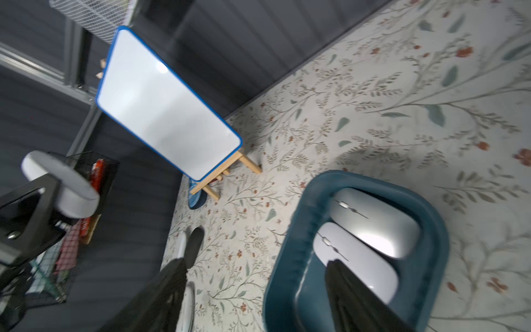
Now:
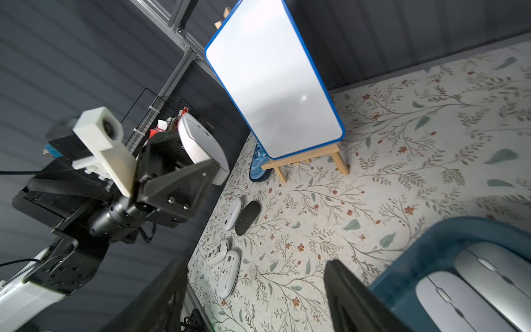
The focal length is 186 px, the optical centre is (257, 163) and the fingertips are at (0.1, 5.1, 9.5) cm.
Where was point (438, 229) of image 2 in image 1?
[310, 190]
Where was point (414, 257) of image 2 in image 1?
[305, 221]
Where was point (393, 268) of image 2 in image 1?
[290, 235]
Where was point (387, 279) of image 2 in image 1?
[288, 247]
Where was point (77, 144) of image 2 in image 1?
out of view
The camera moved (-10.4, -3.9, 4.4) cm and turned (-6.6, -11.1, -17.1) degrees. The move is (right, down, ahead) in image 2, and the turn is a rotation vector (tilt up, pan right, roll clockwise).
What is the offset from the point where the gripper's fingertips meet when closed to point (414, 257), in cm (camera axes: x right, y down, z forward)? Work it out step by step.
In image 1: (305, 221)
Lens distortion: small
Without the rotation = (305, 221) rotated by (6.6, 11.1, 17.1) degrees = (326, 218)
Disparity in x = 326 - 414 = -88 px
Pixels from centre = 326 - 257 = 69 px
Depth = (focal length · move right - pixels from centre · move ahead) / disparity = (186 · (-10.4) - 69 · 4.4) / (-88) = (-1934.4 - 303.6) / (-88) = -2238 / (-88) = 25.4 cm
Right of the camera ≈ 21.6 cm
Down from the camera ≈ 12.1 cm
From the fingertips = (right, down, depth) - fingertips = (21.6, 12.1, 25.4) - (0.1, 5.1, 9.5) = (21.5, 7.0, 15.9) cm
Would closing now pinch that exact spot? no
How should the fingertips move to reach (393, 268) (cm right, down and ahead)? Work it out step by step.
In image 1: (290, 235)
Lens distortion: small
Without the rotation = (290, 235) rotated by (6.6, 11.1, 17.1) degrees = (306, 226)
Disparity in x = 306 - 393 = -87 px
Pixels from centre = 306 - 257 = 49 px
Depth = (focal length · move right - pixels from centre · move ahead) / disparity = (186 · (-10.4) - 49 · 4.4) / (-87) = (-1934.4 - 215.6) / (-87) = -2150 / (-87) = 24.7 cm
Right of the camera ≈ 18.1 cm
Down from the camera ≈ 13.1 cm
From the fingertips = (right, down, depth) - fingertips = (18.1, 13.1, 24.7) - (0.1, 5.1, 9.5) = (18.0, 8.0, 15.2) cm
Would closing now pinch that exact spot? no
